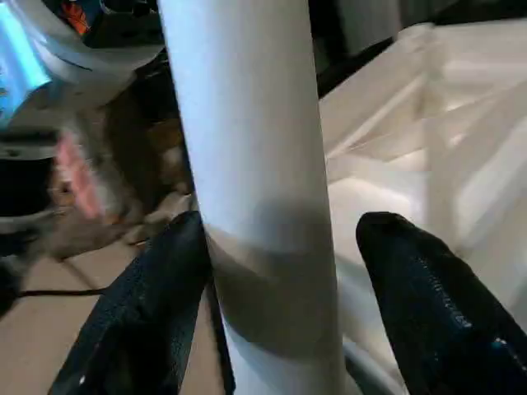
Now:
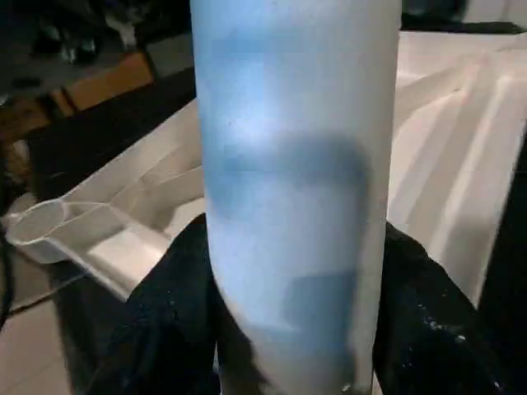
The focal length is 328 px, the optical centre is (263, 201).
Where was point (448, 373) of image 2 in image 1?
on the gripper
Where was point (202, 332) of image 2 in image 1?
on the gripper
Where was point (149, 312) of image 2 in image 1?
on the gripper
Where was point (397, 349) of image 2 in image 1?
on the gripper
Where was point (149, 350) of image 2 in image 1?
on the gripper
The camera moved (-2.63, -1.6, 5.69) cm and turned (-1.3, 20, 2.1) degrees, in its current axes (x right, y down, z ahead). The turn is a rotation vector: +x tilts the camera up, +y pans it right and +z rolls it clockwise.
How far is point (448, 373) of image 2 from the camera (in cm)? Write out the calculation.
Match in image 1: it moves with the camera, so can't triangulate
Depth by eye ~ 5.9 cm
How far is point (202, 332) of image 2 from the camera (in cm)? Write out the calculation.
Match in image 1: it moves with the camera, so can't triangulate
Depth by eye ~ 6.9 cm
